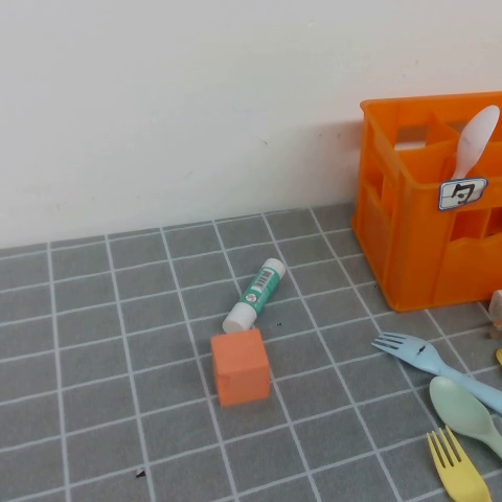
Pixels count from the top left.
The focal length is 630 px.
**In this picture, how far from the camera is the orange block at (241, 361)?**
45.2 centimetres

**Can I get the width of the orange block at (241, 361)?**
3.8 centimetres

